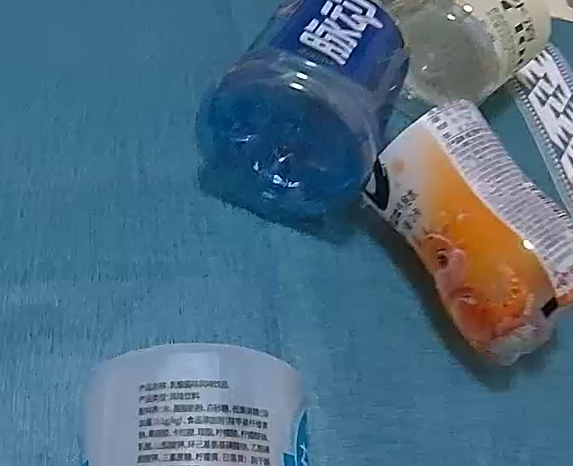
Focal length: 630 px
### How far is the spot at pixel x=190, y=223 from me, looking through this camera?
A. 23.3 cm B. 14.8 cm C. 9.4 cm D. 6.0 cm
A

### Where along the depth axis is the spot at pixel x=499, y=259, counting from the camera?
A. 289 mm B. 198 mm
B

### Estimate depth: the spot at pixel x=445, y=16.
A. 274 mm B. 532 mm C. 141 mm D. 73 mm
A

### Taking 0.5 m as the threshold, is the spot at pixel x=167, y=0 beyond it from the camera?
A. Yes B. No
B

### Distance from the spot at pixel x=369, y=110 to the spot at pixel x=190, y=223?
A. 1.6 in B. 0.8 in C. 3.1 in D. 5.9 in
C

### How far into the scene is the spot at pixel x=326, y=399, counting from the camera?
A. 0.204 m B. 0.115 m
A

